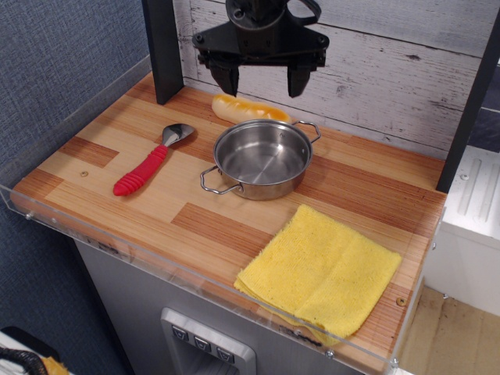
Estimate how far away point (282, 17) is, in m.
0.308
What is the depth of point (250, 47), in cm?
34.1
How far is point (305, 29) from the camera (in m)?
0.352
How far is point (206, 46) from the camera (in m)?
0.355
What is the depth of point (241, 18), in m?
0.307
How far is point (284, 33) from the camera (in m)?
0.352
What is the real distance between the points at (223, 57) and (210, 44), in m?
0.018
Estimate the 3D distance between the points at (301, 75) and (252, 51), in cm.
4.6
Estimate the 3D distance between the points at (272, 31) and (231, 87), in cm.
8.8
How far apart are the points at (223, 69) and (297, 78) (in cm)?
5.9
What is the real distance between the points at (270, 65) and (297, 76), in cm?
2.3
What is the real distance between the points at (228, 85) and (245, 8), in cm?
10.0
